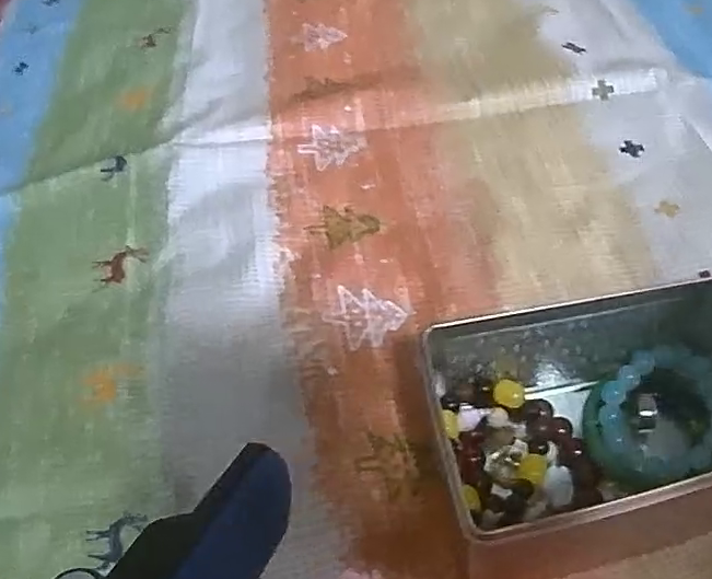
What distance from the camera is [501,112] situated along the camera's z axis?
1.415 feet

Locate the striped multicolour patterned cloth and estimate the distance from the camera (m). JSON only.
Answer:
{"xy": [439, 70], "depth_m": 0.463}

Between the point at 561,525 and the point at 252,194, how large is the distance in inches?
10.65

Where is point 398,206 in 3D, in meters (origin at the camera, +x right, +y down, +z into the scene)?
(0.024, -0.048, 0.391)

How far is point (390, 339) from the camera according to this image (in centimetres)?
33.5

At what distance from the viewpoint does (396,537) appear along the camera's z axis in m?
0.267

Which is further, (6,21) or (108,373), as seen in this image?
(6,21)

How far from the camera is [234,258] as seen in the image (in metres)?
0.372

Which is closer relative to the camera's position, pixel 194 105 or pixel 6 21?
pixel 194 105

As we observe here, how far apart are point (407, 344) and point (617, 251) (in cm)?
13.1

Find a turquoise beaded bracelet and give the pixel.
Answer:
(657,426)

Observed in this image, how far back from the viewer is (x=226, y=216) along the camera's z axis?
1.286 ft

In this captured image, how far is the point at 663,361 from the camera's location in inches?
11.52

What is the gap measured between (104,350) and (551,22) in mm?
405

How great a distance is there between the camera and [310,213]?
38.9 centimetres

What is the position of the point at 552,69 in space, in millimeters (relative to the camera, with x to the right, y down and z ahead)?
(137, -160, 452)

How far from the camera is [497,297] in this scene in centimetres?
34.5

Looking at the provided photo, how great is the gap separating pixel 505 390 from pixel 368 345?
74 mm

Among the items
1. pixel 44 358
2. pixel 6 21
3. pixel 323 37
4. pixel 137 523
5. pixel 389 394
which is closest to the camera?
pixel 137 523
